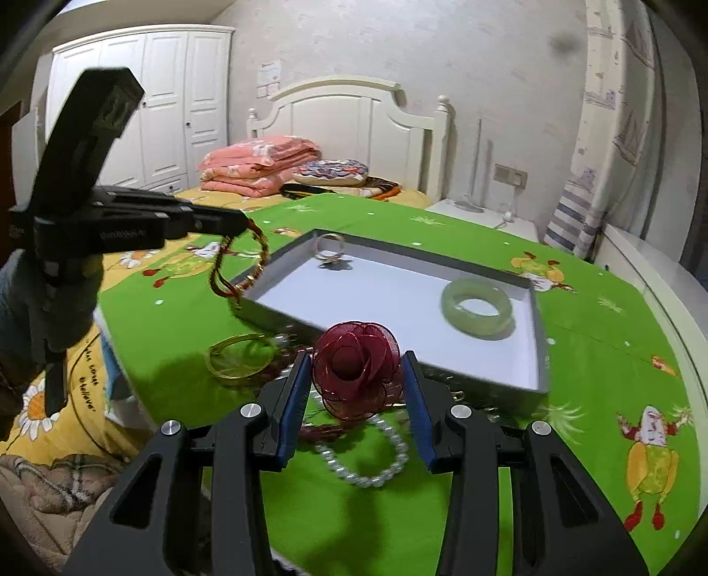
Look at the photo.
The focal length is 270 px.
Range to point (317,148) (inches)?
61.9 in
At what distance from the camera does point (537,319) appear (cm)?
21.9 cm
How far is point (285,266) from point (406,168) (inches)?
50.4 in
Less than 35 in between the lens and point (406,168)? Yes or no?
no
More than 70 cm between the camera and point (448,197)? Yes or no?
yes
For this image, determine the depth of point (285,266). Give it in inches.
12.8 in
